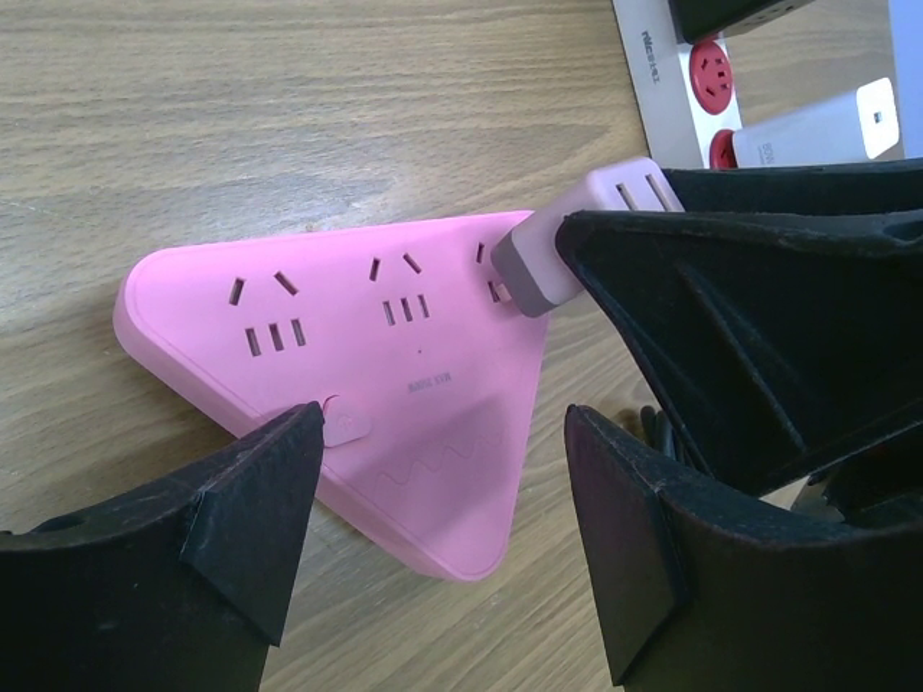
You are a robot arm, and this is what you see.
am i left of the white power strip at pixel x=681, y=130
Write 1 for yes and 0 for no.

1

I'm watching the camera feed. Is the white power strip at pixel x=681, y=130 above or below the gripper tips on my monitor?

above

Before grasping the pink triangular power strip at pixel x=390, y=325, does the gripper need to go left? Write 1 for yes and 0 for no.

1

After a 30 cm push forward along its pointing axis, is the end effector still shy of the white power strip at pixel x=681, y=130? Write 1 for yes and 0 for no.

0

